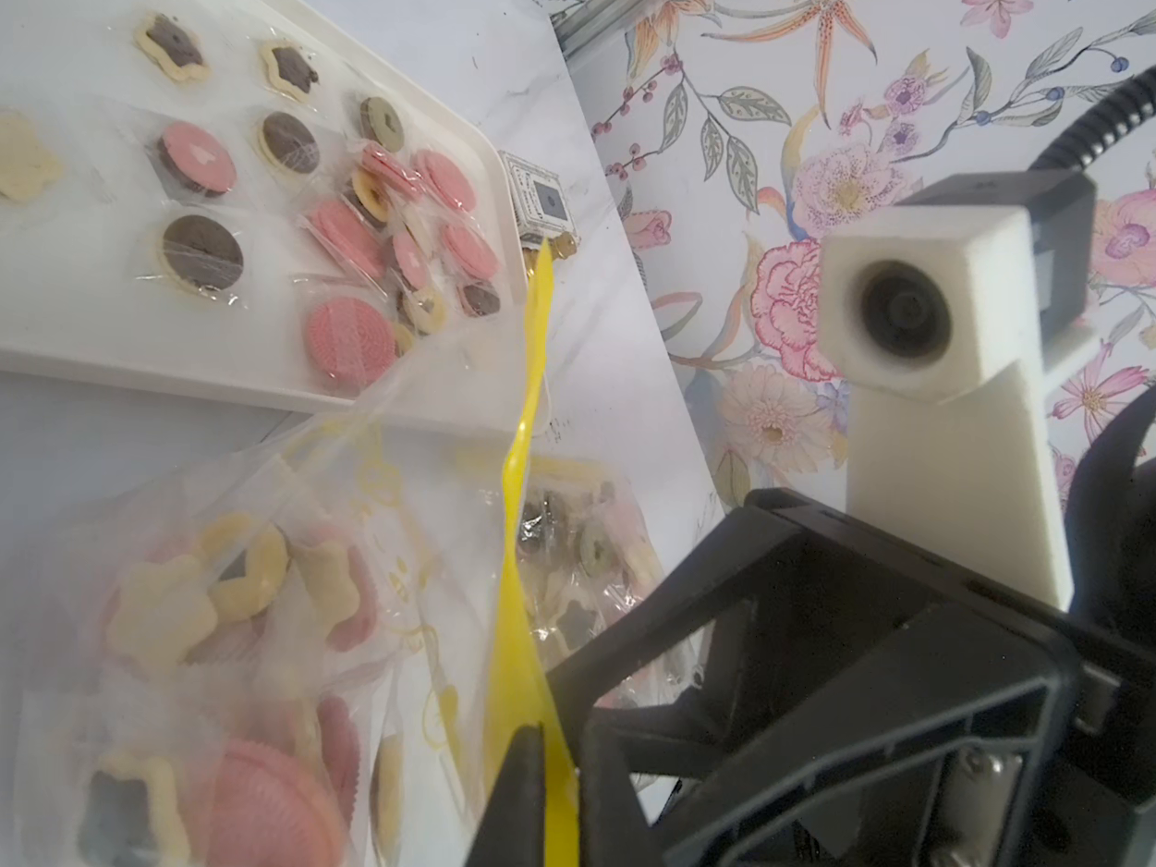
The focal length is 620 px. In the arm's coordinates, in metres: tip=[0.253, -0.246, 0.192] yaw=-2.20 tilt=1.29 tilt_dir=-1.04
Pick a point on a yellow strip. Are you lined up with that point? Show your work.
Yellow strip: at (522, 706)
Where the gripper would land if lowered vertically: (567, 761)
Gap right in the image ~ -0.006 m
Gap up in the image ~ 0.007 m
Image right, in the arm's axes = (cos(yaw), sin(yaw)) = (cos(-2.20), sin(-2.20)) = (-0.589, -0.808)
Image up, in the arm's axes = (-sin(yaw), cos(yaw)) = (0.808, -0.589)
Move = gap right * image right + gap up * image up = -0.006 * (-0.589, -0.808) + 0.007 * (0.808, -0.589) = (0.009, 0.001) m
Goal = tip + move = (0.253, -0.246) + (0.009, 0.001) = (0.262, -0.245) m
Distance to move = sqrt(0.009**2 + 0.001**2) = 0.009 m
Lined up (within 0.02 m)? 0.009 < 0.02, so yes
